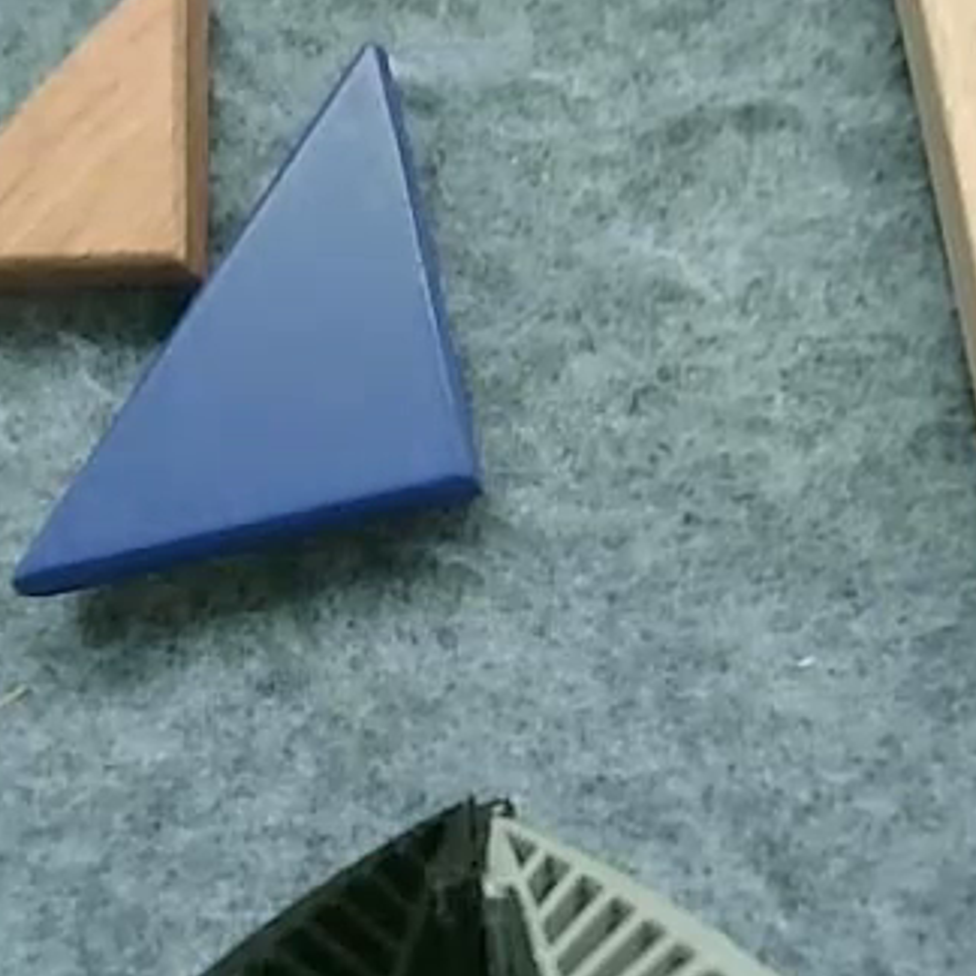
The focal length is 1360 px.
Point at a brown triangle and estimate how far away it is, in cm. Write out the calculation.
Pixel: (79, 167)
Endpoints: (22, 102), (201, 273)
Apparent span = sqrt((201 - 22)^2 + (273 - 102)^2) = 248 px
True span ≈ 2.5 cm
Depth = focal length * true span / apparent span = 1360 * 2.5 / 248 = 13.7 cm
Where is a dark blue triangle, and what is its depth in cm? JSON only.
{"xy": [275, 375], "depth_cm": 13.4}
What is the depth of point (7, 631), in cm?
14.4
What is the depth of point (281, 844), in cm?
14.0
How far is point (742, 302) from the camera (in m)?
0.139
